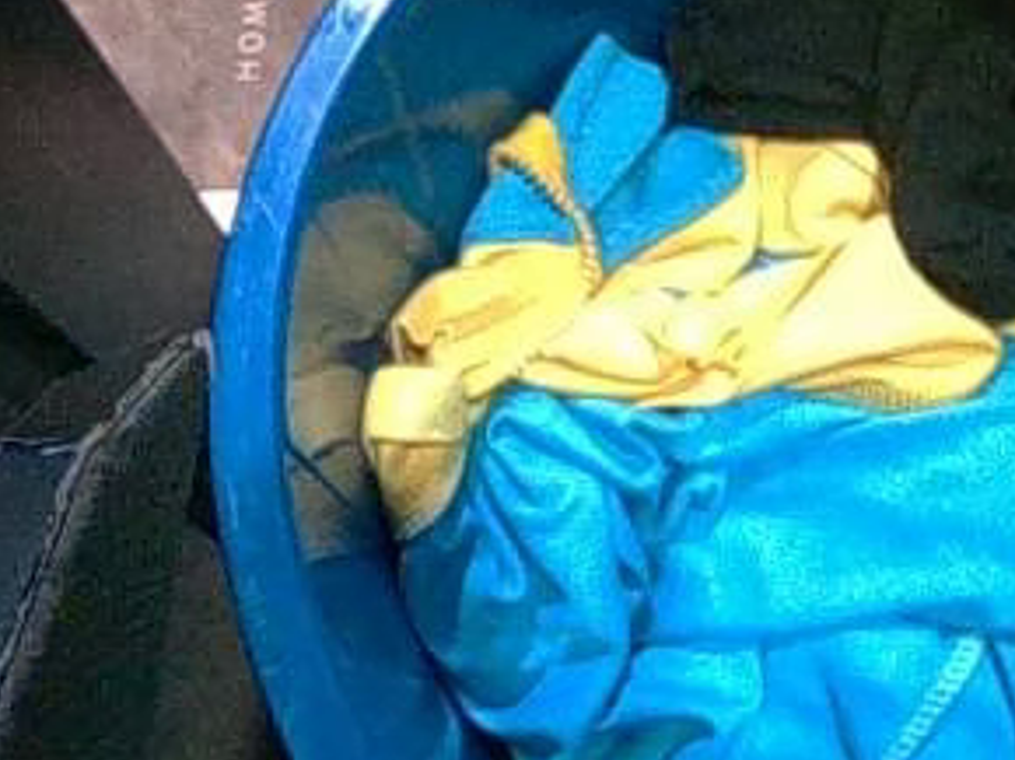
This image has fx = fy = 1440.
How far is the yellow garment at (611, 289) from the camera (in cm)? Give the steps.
Physical span ~ 12.7 cm
Endpoints: (391, 344), (890, 221)
Apparent span = sqrt((890 - 391)**2 + (344 - 221)**2) = 514 px
Depth = focal length * physical span / apparent span = 1440 * 12.7 / 514 = 35.6 cm
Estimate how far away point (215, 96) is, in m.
0.894
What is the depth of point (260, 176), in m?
0.288
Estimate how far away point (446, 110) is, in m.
0.347
